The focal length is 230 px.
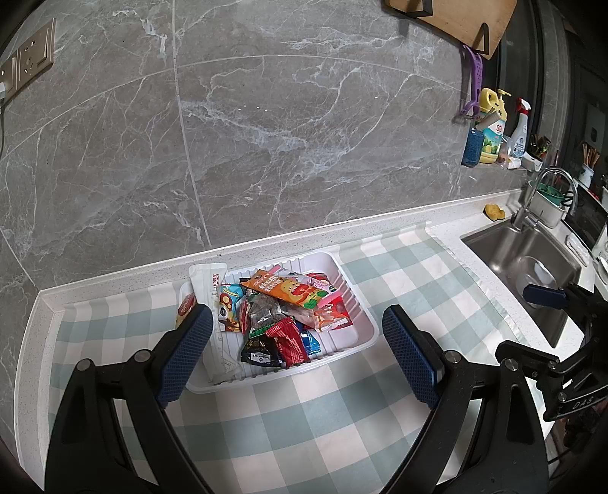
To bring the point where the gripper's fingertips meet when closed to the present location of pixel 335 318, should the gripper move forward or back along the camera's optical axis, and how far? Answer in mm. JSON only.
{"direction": "forward", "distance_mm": 151}

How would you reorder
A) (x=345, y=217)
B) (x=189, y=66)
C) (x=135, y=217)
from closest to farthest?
(x=189, y=66), (x=135, y=217), (x=345, y=217)

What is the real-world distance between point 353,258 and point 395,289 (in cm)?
10.5

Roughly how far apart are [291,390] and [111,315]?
1.168 ft

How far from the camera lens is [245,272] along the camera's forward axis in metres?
0.392

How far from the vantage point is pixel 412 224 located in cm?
51.4

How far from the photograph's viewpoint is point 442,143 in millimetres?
414

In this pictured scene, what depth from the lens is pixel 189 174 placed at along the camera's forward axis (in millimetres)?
298

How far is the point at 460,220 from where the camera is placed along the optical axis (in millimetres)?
585

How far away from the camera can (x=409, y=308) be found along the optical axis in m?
0.362

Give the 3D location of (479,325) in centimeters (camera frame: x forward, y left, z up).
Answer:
(31.8, -33.4, -14.9)

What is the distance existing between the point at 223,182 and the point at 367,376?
1.128 feet

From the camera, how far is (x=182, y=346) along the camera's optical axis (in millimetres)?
82

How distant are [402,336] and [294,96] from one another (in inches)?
12.27

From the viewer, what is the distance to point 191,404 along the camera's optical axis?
236 millimetres

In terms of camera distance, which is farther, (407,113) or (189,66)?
(407,113)

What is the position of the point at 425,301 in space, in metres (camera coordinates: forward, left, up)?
(0.370, -0.230, -0.104)

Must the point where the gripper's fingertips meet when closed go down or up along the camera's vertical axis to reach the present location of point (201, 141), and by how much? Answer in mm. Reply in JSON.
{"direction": "up", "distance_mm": 173}

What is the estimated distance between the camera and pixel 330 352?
310 mm

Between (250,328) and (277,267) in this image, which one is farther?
(277,267)

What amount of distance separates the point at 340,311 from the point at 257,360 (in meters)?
0.134

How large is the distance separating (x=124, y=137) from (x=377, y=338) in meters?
0.440

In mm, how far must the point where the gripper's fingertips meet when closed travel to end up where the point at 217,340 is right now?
187

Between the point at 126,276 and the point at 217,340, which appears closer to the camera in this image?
the point at 217,340

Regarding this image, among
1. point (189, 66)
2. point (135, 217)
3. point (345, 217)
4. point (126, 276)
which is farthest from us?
point (345, 217)

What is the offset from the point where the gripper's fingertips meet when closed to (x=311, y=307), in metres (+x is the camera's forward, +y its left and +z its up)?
(0.145, -0.017, -0.041)

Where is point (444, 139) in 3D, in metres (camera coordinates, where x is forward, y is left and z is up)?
(0.408, -0.324, 0.232)
